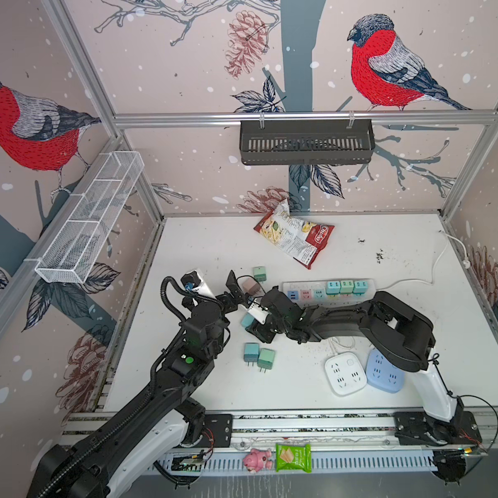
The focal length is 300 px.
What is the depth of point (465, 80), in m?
0.882
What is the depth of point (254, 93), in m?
0.918
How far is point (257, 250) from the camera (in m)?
1.137
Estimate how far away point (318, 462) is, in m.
0.710
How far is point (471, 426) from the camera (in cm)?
74.9
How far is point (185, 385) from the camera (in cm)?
55.5
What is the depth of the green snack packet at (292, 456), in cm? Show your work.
Actual span ≈ 9.1 cm
Endpoints: (273, 455), (312, 458)
Span in the image = sqrt((312 - 273)^2 + (458 - 455)^2) = 39 px
Distance from the camera = focal length * actual span / span in the image = 300 * 9.1 / 39 = 70.0 cm
